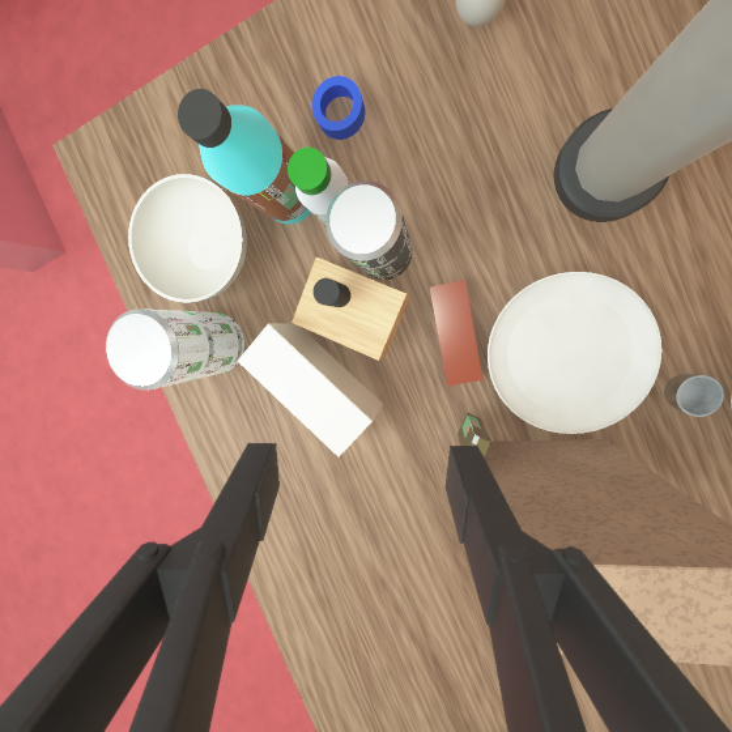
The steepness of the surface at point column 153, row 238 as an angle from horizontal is 52 deg.
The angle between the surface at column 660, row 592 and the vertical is 90 deg.
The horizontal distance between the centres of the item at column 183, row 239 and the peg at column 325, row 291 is 0.16m.
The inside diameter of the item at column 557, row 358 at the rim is 0.15m.
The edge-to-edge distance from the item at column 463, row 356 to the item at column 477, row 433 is 0.03m.
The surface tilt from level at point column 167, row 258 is 39 deg.
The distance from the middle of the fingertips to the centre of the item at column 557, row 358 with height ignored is 0.15m.
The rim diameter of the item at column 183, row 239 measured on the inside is 0.11m.
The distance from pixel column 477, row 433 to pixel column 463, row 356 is 0.08m.
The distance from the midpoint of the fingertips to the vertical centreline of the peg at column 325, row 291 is 0.10m.
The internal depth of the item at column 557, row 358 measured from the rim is 0.01m.
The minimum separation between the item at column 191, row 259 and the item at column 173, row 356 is 0.01m.
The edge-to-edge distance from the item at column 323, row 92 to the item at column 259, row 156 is 0.04m.
